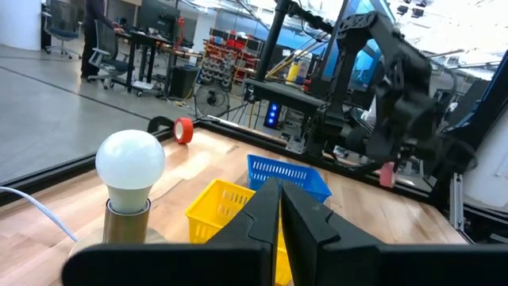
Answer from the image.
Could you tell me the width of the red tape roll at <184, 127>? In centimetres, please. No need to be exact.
Approximately 5 centimetres
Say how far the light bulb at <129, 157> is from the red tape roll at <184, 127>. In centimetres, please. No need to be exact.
Approximately 42 centimetres
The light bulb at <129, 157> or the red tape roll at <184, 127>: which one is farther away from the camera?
The red tape roll
